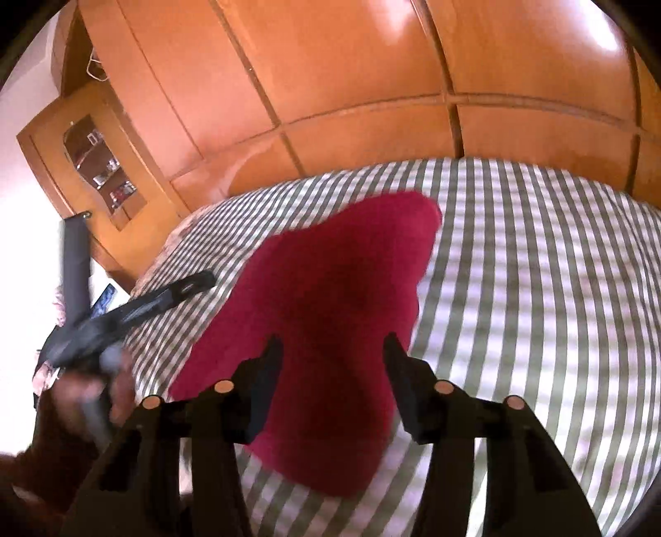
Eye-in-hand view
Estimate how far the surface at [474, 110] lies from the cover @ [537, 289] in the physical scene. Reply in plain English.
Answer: I get 312 millimetres.
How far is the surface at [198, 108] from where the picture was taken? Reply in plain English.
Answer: Looks like 531 millimetres.
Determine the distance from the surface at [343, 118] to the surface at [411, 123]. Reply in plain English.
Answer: That's roughly 140 millimetres.
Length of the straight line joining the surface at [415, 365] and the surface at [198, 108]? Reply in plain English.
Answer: approx 800 millimetres
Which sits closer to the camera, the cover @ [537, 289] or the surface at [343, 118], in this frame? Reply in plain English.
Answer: The cover @ [537, 289] is nearer.
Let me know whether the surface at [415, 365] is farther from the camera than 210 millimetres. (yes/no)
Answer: no
